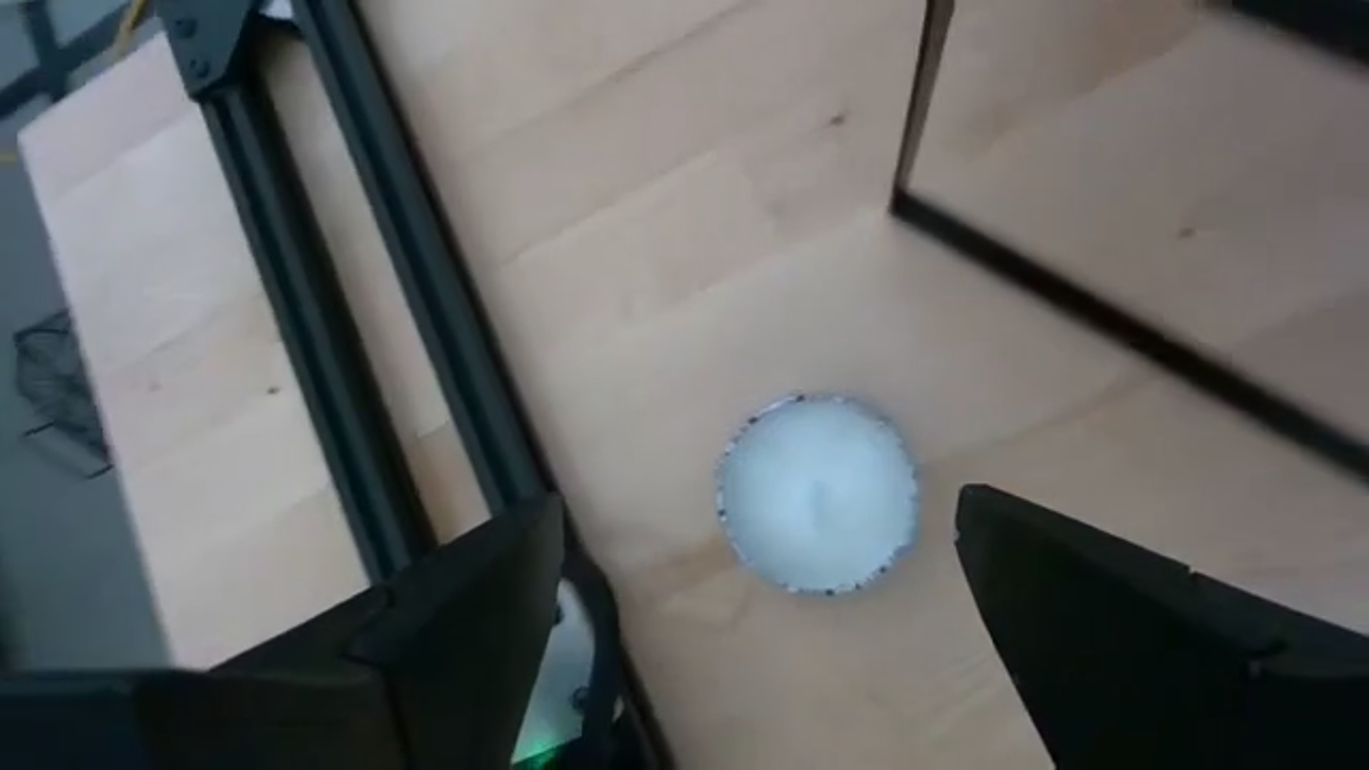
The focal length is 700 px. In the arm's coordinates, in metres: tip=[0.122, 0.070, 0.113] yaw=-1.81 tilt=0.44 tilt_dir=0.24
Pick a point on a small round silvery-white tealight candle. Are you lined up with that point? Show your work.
Small round silvery-white tealight candle: at (813, 493)
Going straight down, the gripper lands at: (795, 469)
Error right in the image ≈ 0.006 m
Error up in the image ≈ -0.007 m
Image right, in the arm's axes = (cos(yaw), sin(yaw)) = (cos(-1.81), sin(-1.81)) = (-0.237, -0.972)
Image up, in the arm's axes = (-sin(yaw), cos(yaw)) = (0.972, -0.237)
Move = error right × image right + error up × image up = 0.006 × (-0.237, -0.972) + (-0.007) × (0.972, -0.237) = (-0.008, -0.004) m
New position = tip + move = (0.122, 0.070) + (-0.008, -0.004) = (0.114, 0.066) m
Length of the move = √((-0.008)² + (-0.004)²) = 0.009 m
Lined up (within 0.02 m)? 0.009 < 0.02, so yes
